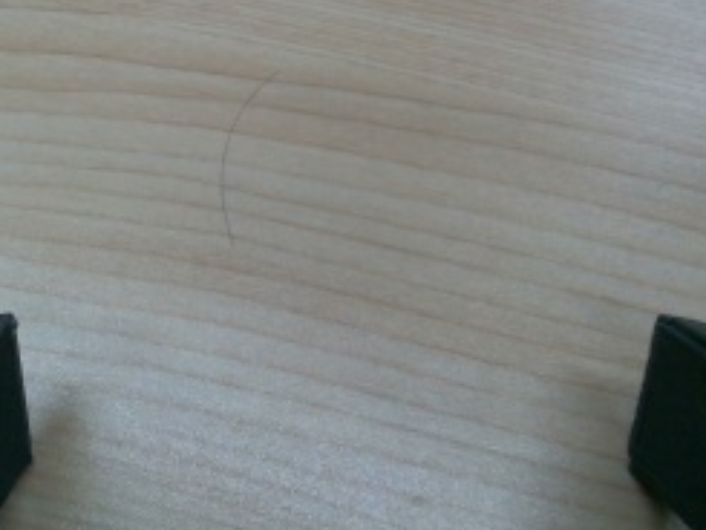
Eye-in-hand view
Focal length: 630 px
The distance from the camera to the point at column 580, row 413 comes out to 101mm.
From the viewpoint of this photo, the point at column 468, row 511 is 92mm away.
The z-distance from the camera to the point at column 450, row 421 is 98mm.
